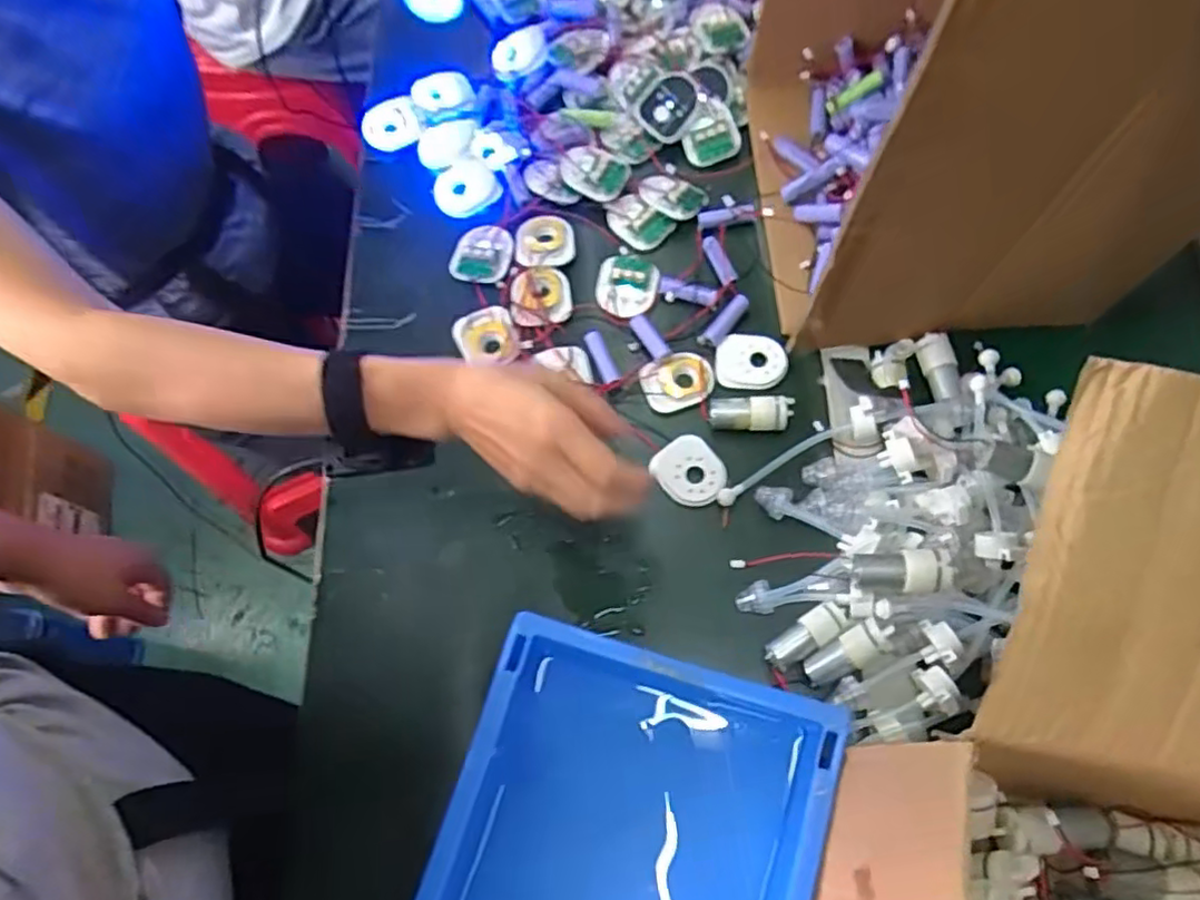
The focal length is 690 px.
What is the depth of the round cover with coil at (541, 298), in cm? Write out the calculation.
Endpoints: (508, 298), (572, 298)
Real span ≈ 5.5 cm
Span in pixels = 572 − 508 = 64 px
Distance from the camera = focal length × real span ÷ span in pixels = 690 × 5.5 ÷ 64 = 59.3 cm
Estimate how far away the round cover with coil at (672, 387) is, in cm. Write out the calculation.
Endpoints: (639, 383), (714, 383)
Real span ≈ 6.2 cm
Span in pixels = 714 − 639 = 75 px
Distance from the camera = focal length × real span ÷ span in pixels = 690 × 6.2 ÷ 75 = 57.0 cm
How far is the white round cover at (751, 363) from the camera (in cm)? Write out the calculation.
Endpoints: (714, 363), (789, 363)
Real span ≈ 6.2 cm
Span in pixels = 789 − 714 = 75 px
Distance from the camera = focal length × real span ÷ span in pixels = 690 × 6.2 ÷ 75 = 57.0 cm
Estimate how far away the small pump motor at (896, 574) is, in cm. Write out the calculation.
Endpoints: (849, 572), (955, 572)
Real span ≈ 7.2 cm
Span in pixels = 955 − 849 = 106 px
Distance from the camera = focal length × real span ÷ span in pixels = 690 × 7.2 ÷ 106 = 46.9 cm
